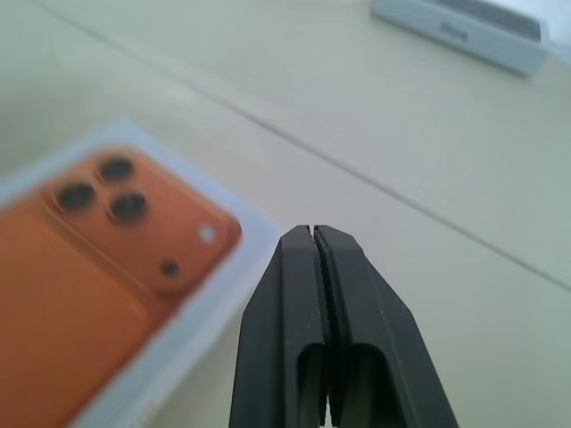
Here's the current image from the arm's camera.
What's the 3D distance the point at (257,308) to the point at (103,262)? Use centimetres.
Answer: 10.0 cm.
What's the 3D distance the point at (364,184) to the point at (340,265)? Use centimetres.
Answer: 17.2 cm.
What's the 3D distance the point at (363,173) to the point at (320,298)? Use centimetres.
Answer: 18.3 cm.
